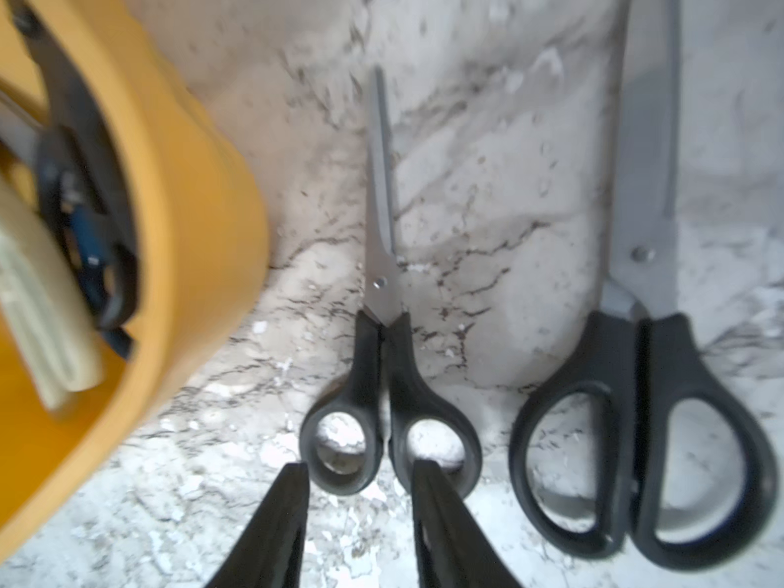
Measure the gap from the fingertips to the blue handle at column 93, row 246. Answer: Roughly 11.4cm
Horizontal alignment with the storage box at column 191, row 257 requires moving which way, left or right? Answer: Left
